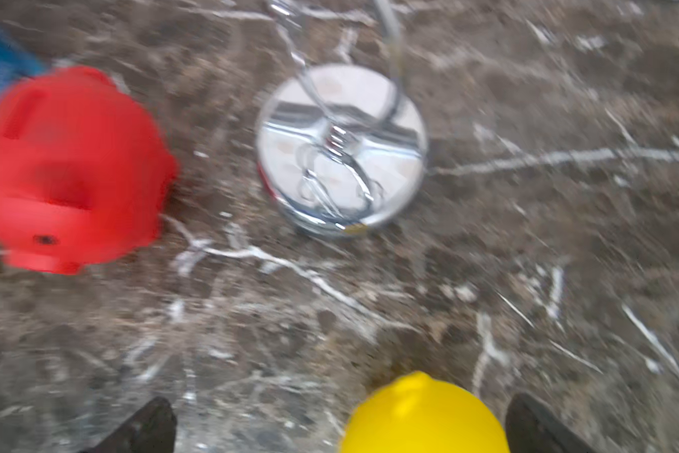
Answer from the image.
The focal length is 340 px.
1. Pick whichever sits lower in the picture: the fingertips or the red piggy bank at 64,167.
The fingertips.
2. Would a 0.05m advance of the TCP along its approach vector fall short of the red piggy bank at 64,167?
Yes.
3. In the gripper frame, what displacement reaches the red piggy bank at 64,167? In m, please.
0.150m left, then 0.031m up, then 0.112m forward.
